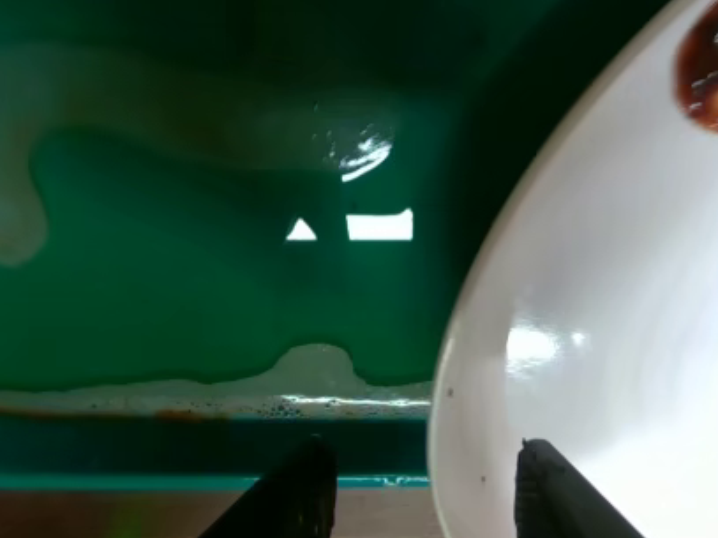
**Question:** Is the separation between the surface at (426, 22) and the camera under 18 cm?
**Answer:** Yes

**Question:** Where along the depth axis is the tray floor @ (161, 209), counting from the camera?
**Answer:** Looks like 10.3 cm.

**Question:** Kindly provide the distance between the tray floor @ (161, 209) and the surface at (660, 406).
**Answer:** They're about 10.7 cm apart.

